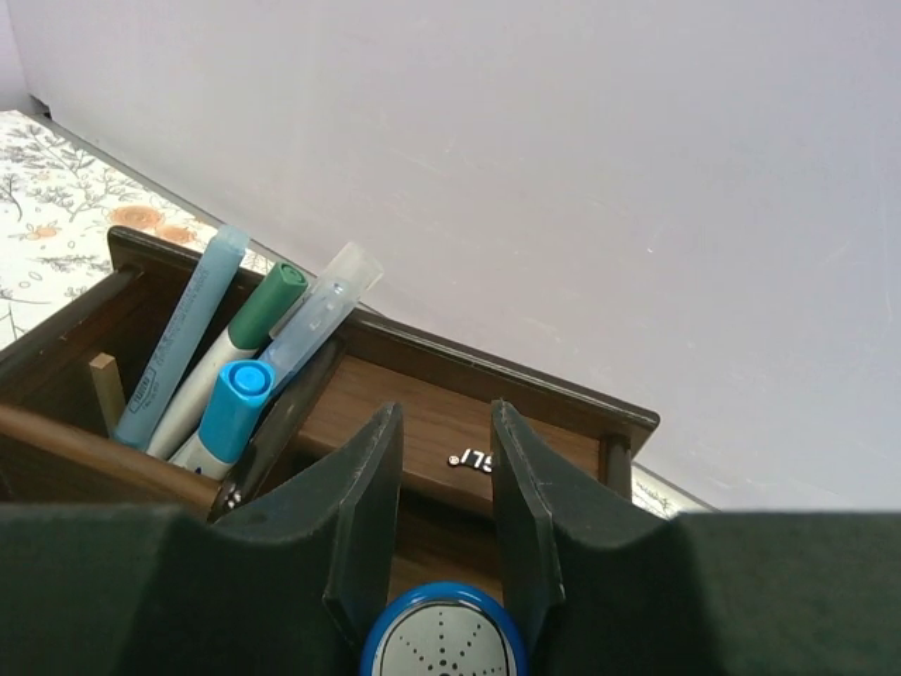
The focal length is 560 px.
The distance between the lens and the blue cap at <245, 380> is 13 cm.
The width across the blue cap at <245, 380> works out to 1 cm.
